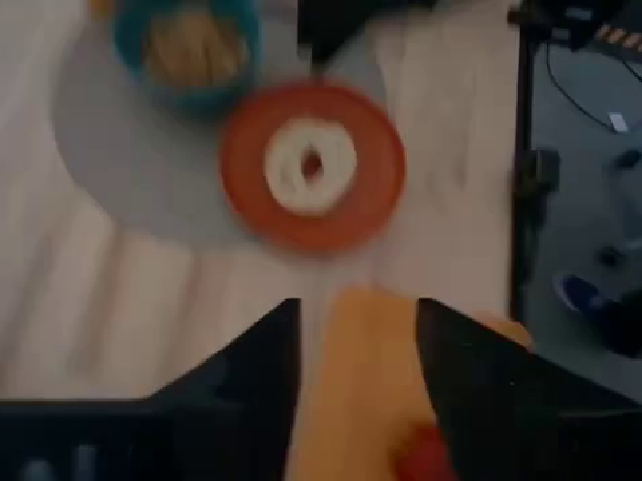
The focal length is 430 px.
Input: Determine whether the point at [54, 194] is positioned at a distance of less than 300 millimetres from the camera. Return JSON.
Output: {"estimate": false}
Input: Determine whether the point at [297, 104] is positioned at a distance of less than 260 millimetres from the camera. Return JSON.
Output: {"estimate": false}
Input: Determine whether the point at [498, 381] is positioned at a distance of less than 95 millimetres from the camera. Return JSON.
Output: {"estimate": true}
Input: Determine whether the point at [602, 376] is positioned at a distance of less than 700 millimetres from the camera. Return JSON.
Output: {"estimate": false}
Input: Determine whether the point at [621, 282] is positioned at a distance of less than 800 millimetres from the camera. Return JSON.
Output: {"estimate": false}
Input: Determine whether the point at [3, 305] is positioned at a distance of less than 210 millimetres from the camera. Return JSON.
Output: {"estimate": false}
